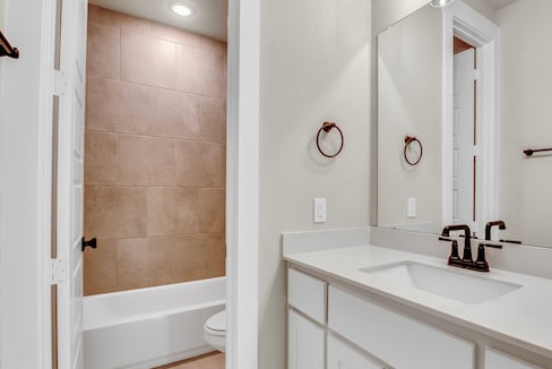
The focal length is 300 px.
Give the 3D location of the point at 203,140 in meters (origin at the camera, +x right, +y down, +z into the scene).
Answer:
(-0.66, -0.40, 2.94)

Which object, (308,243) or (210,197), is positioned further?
(210,197)

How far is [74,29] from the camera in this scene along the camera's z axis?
3.96ft

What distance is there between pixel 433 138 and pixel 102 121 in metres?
2.42

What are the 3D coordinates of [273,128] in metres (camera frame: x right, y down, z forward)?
(0.00, -0.25, 1.37)

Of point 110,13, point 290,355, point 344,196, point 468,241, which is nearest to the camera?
point 468,241

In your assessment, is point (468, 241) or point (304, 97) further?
point (304, 97)

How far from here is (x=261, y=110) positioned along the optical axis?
4.44 ft

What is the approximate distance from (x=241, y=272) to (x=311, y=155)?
625mm

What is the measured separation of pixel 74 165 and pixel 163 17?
1912 millimetres

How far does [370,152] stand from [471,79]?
595mm

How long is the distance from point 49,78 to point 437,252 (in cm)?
159

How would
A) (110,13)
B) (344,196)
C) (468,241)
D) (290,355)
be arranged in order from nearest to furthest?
(468,241) → (290,355) → (344,196) → (110,13)

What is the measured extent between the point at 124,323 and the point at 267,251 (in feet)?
4.33

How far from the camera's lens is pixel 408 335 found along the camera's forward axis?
0.77m

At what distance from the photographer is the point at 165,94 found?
9.13 feet

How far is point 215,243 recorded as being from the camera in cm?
297

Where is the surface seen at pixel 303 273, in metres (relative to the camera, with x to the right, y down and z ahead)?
(0.12, 0.38, 1.26)

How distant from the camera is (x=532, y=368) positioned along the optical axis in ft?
1.70

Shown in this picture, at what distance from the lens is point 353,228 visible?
1574 millimetres

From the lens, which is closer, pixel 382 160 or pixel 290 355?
pixel 290 355

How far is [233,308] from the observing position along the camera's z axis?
1301mm

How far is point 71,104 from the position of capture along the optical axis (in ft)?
3.91
